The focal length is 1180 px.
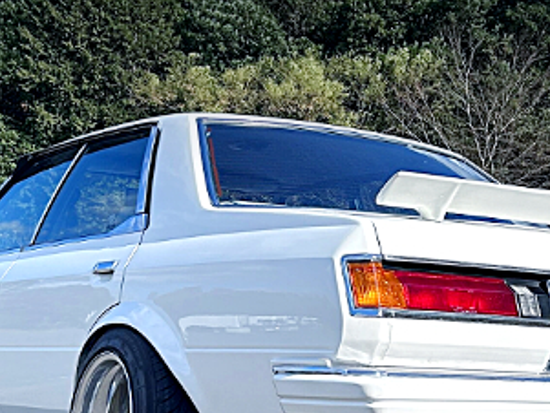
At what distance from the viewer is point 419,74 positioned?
4053 cm

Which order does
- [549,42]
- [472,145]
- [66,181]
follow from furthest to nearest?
[549,42], [472,145], [66,181]

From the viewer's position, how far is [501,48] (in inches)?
1880

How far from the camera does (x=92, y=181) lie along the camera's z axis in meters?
5.31

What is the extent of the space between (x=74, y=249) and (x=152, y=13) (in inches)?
1838

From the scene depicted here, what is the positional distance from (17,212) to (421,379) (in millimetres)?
3087

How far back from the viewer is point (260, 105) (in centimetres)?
4072

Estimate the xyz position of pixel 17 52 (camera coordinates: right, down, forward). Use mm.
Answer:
(-10551, -6325, 48888)

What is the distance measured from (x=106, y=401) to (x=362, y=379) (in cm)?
142

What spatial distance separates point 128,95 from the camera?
48520 millimetres

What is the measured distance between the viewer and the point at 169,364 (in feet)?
13.1

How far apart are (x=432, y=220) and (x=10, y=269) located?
2.30m

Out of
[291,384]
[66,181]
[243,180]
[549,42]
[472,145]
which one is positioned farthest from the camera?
[549,42]

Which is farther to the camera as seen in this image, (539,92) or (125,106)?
(125,106)

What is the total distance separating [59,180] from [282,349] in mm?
2340

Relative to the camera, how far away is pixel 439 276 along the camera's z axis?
3517mm

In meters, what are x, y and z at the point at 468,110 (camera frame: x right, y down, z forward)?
(6.11, -3.03, 37.02)

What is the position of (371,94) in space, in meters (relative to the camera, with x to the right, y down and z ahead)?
(3.33, -3.86, 40.43)

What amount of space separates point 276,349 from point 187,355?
46 centimetres

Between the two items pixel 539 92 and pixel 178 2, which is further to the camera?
pixel 178 2

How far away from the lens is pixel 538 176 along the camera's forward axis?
37297mm

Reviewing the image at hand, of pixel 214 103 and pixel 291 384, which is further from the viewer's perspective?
pixel 214 103

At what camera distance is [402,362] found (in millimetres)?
3406
